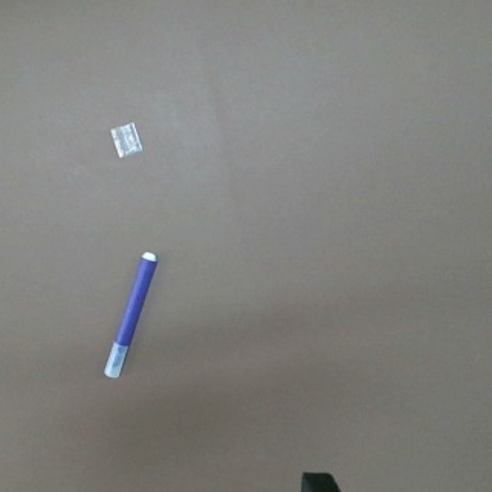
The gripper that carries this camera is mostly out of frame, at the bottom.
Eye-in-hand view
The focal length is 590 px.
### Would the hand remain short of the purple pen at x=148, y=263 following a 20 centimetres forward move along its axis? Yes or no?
yes

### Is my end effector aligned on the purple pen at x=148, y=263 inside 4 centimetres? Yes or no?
yes

